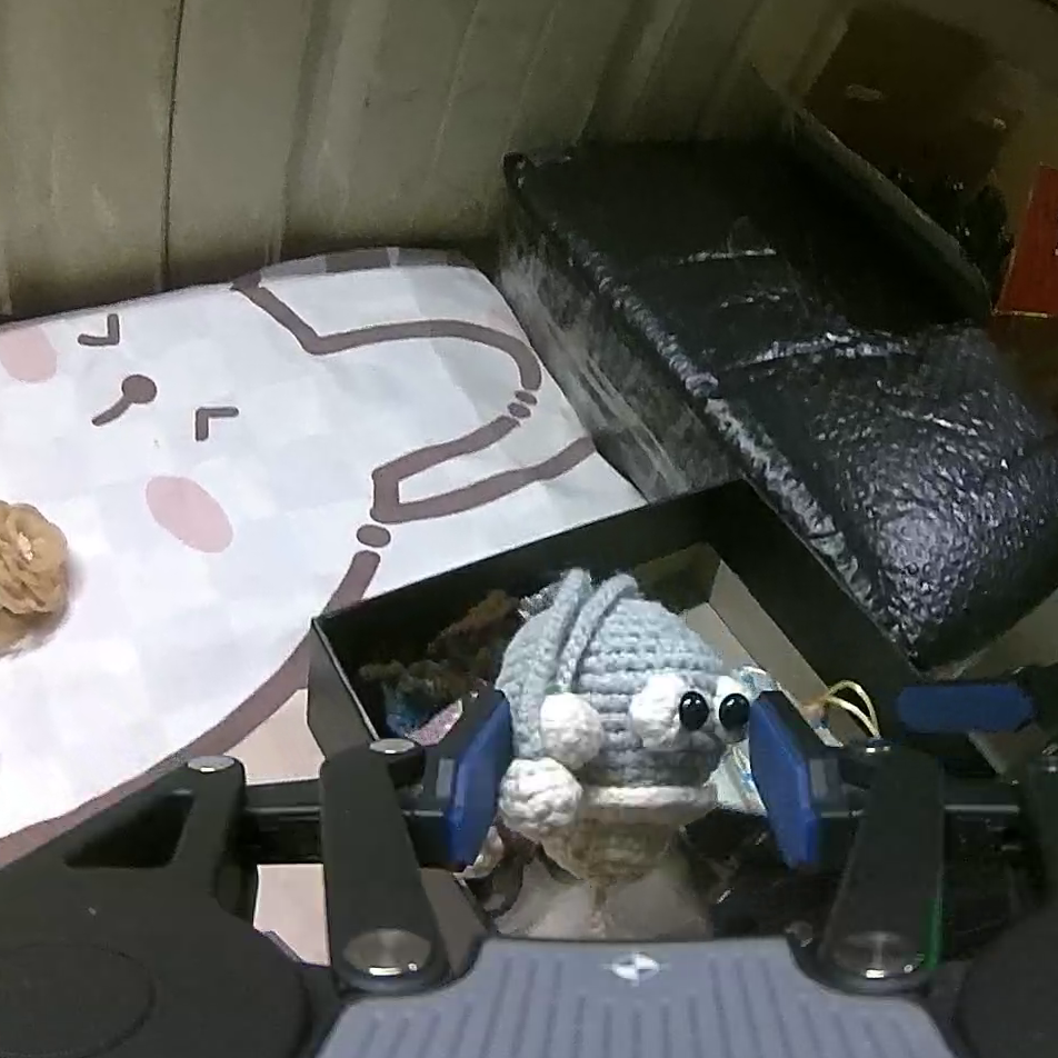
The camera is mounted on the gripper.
Question: In the camera image, is it false that the grey crocheted doll isn't on the brown plush toy's right?
1) no
2) yes
Answer: 2) yes

Question: Poking the brown plush toy so it moves toward the image's vertical centre line: right or left side?
1) left
2) right
Answer: 1) left

Question: To get the grey crocheted doll sharp after focusing on the brown plush toy, would the focus have to move farther out?
1) yes
2) no
Answer: 2) no

Question: If someone wrongly assumed the grey crocheted doll and the brown plush toy were equally far from the camera, would they overestimate or underestimate how big the brown plush toy is compared with the grey crocheted doll?
1) overestimate
2) underestimate
Answer: 2) underestimate

